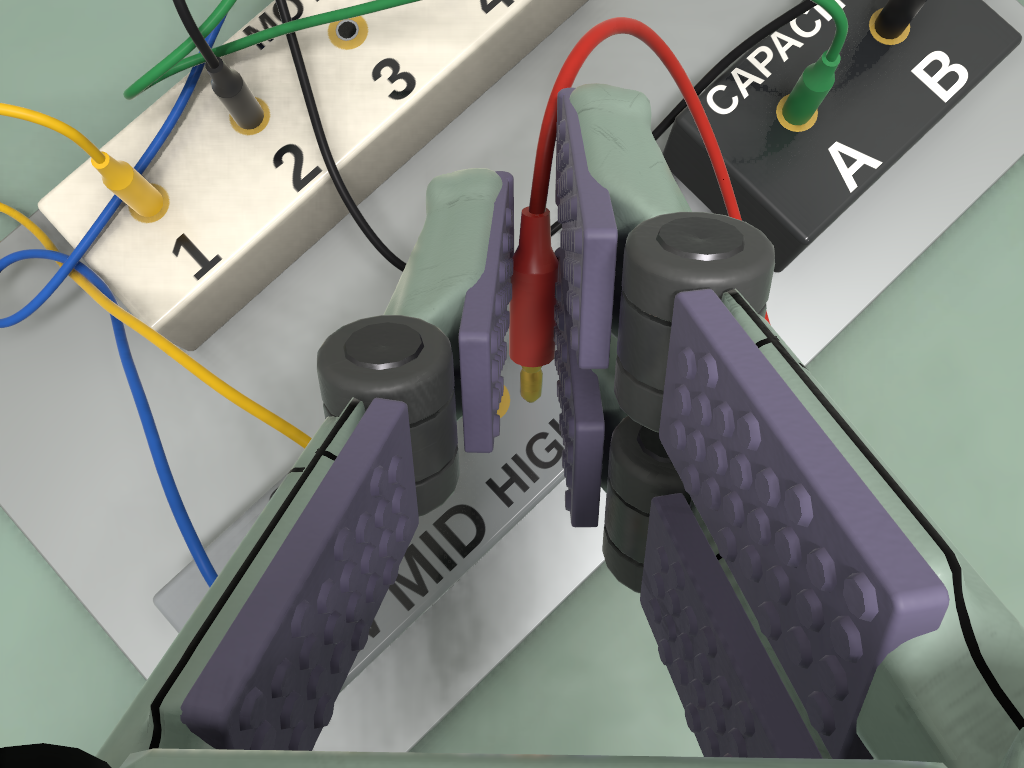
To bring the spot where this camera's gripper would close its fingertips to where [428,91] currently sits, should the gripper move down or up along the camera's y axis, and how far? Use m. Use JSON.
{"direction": "up", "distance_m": 0.064}

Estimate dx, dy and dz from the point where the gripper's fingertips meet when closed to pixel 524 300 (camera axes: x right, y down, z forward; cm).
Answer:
(-0.1, 0.3, 1.3)

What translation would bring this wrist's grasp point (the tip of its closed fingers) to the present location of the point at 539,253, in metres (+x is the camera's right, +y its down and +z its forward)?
(0.001, -0.004, 0.010)

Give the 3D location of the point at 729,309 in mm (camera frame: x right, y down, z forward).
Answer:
(20, -7, 79)

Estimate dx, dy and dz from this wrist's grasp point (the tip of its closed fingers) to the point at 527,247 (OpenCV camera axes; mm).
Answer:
(-1, -5, 9)

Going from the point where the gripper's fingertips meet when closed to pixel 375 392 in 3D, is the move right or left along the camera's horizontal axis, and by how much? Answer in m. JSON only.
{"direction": "left", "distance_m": 0.017}

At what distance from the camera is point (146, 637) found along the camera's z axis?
0.248 metres

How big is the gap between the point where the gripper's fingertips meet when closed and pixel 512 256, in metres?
0.015

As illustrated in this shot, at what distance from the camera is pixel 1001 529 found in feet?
0.826

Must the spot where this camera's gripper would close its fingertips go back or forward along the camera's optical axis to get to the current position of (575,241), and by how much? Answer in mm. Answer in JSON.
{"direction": "back", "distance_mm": 36}

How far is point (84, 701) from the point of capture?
0.819 ft

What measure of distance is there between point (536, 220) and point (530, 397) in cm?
3.5

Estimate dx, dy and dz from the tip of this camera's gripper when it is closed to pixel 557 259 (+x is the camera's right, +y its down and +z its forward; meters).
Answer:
(0.004, -0.004, 0.013)

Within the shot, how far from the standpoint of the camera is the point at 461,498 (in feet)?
0.729

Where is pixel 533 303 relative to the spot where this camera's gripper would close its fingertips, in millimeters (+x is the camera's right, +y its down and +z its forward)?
(0, 3, 13)

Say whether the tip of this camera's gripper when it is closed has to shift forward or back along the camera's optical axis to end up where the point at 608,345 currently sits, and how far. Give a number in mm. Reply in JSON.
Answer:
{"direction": "back", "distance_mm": 30}

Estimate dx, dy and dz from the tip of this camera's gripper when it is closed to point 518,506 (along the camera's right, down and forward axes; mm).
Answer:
(-2, 48, 92)

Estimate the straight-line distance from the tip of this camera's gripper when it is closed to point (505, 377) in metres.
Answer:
0.098
